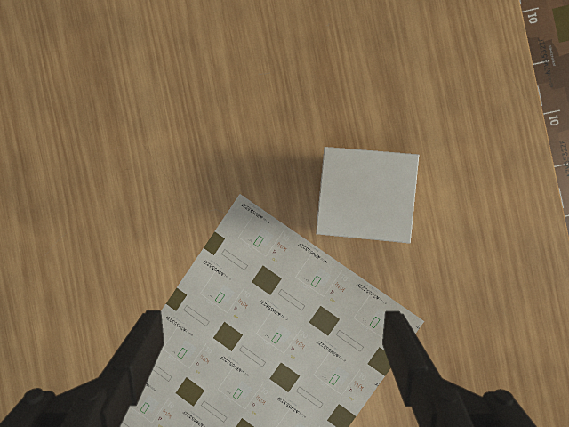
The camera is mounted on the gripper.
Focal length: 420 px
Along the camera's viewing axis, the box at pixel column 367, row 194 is 12.9 in out.
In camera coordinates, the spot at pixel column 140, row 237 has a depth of 16.3 in.
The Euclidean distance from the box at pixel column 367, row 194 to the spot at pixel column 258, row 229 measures 4.8 in.
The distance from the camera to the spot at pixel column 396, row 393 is 15.5 in.
